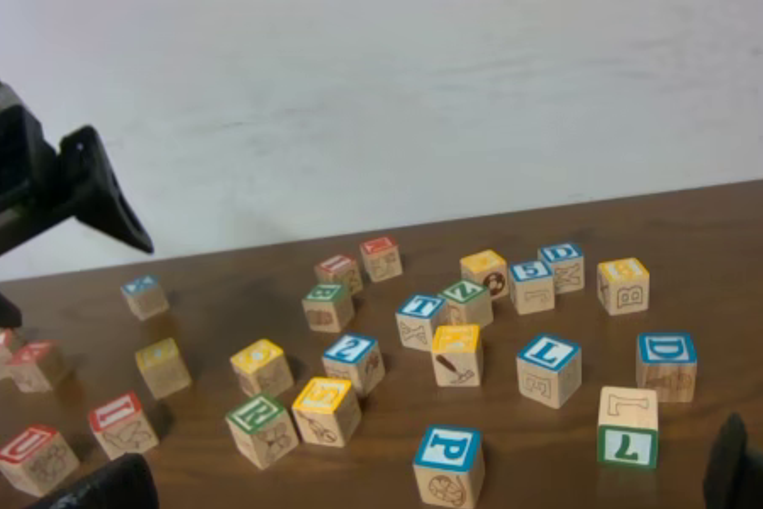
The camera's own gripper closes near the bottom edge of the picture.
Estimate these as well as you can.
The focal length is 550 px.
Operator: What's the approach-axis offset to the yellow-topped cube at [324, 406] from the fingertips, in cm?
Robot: About 20.5cm along the axis.
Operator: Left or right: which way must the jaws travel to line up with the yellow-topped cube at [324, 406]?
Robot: It's left for the yellow-topped cube at [324, 406].
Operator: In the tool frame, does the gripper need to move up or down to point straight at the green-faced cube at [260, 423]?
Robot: Shift down.
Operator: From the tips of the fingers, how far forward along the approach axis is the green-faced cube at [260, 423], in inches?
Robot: Still 7.8in.
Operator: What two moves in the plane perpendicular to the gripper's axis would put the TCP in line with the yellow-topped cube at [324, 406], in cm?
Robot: Move the gripper 6.3cm left and 12.4cm down.
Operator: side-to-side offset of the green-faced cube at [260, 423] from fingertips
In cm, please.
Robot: Approximately 10.1cm left.
